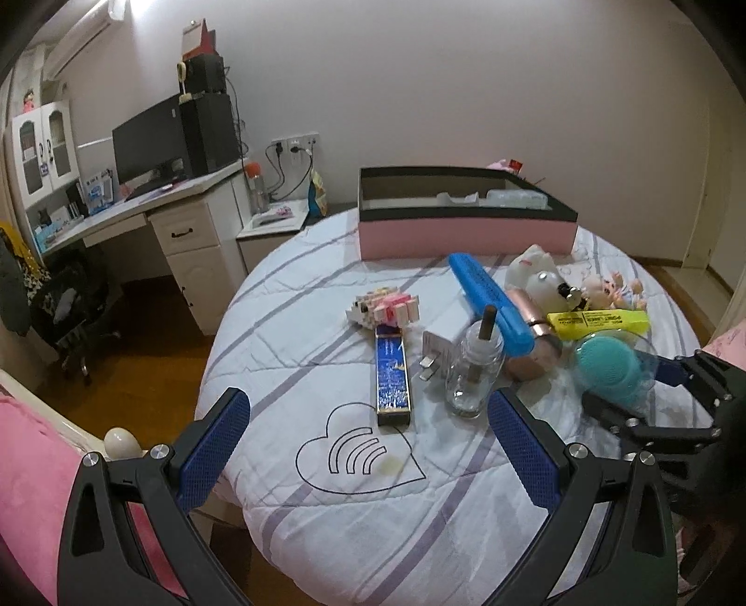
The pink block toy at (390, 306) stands 3 centimeters high.
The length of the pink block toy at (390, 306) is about 5 centimeters.
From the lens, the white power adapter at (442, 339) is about 16 centimeters away.
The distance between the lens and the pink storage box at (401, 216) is 28 centimeters.
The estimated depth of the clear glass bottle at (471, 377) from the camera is 15 centimeters.
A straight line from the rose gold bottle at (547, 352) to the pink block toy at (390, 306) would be 11 centimeters long.
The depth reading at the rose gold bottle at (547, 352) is 16 centimeters.
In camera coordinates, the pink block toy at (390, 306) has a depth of 20 centimeters.
